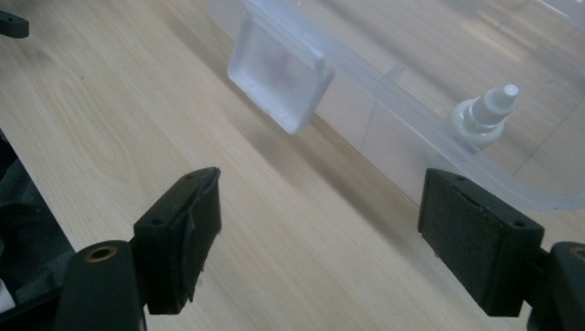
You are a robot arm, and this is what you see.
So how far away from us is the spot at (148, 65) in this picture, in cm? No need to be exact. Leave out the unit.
28
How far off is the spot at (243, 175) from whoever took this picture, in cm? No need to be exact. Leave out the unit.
24
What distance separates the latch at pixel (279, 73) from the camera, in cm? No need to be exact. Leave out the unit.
18
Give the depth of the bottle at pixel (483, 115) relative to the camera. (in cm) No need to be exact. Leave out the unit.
16
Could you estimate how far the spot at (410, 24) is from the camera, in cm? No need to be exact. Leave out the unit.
27
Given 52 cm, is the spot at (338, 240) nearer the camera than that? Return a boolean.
True
